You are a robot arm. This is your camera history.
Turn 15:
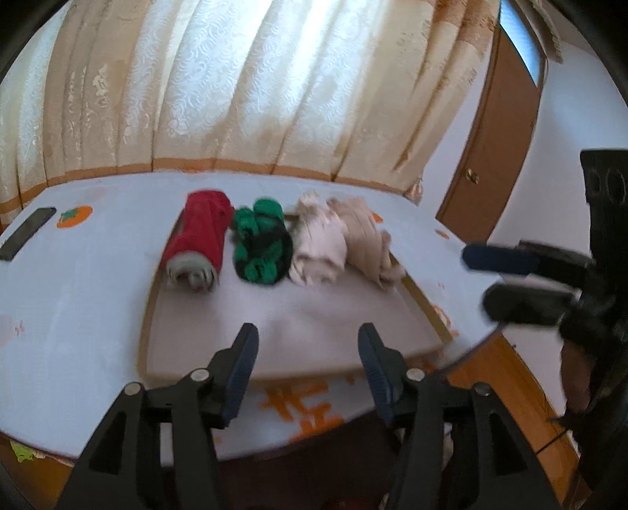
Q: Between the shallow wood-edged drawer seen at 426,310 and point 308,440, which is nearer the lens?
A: Pretty sure it's point 308,440.
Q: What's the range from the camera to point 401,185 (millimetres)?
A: I'd estimate 752mm.
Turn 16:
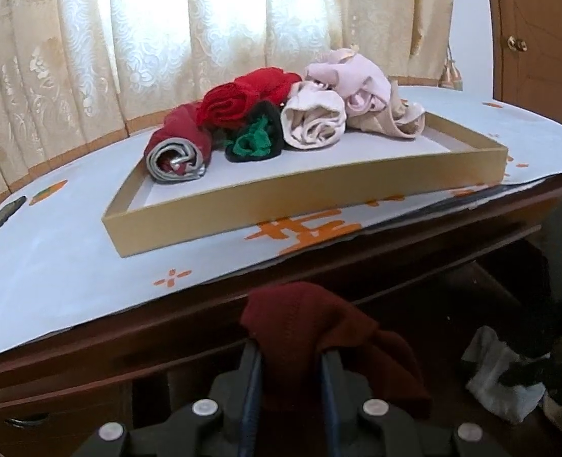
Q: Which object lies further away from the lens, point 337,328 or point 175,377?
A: Farther: point 175,377
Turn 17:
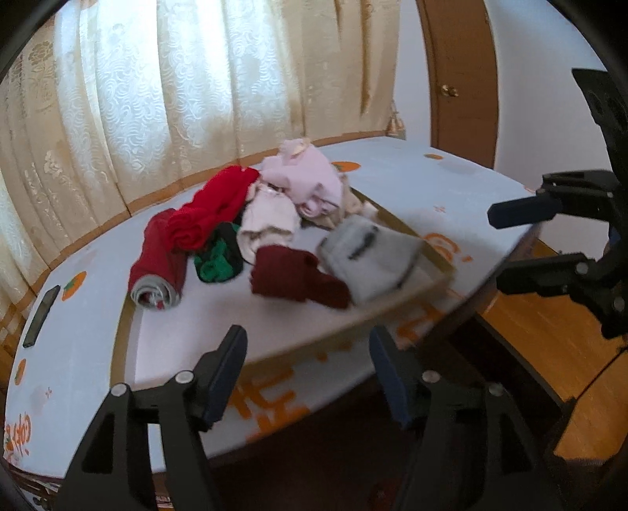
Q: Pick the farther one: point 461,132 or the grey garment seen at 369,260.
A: I'd go with point 461,132.
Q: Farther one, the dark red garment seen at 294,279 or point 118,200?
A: That's point 118,200.
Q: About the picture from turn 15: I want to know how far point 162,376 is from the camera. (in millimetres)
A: Roughly 123mm.
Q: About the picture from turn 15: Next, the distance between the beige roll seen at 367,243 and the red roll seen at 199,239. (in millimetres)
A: My estimate is 205mm.
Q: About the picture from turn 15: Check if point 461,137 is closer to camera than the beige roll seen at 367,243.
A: no
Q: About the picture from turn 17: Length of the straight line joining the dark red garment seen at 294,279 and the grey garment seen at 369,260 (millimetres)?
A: They're about 66mm apart.
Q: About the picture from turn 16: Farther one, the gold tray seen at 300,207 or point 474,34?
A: Point 474,34, I'd say.
